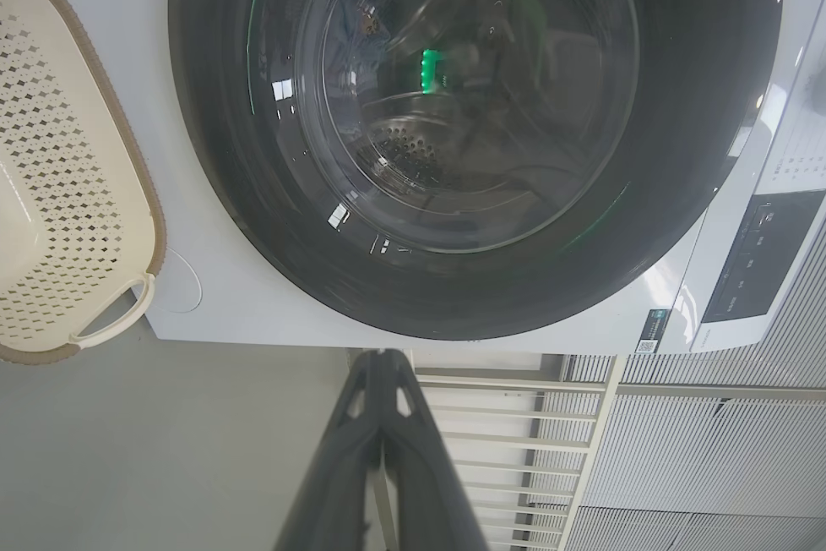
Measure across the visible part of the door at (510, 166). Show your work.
True size ≈ 44.3 cm
Endpoints: (202, 166), (730, 166)
Size in the image = 730 - 202 = 528 px
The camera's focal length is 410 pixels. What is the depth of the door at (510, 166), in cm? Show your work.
Distance from the camera = focal length · true size / size in the image = 410 · 44.3 / 528 = 34.4 cm
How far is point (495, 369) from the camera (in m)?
1.655
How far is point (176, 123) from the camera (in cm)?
39.4
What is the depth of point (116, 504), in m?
0.527
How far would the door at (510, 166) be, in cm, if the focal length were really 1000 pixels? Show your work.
Distance from the camera = focal length · true size / size in the image = 1000 · 44.3 / 528 = 83.9 cm
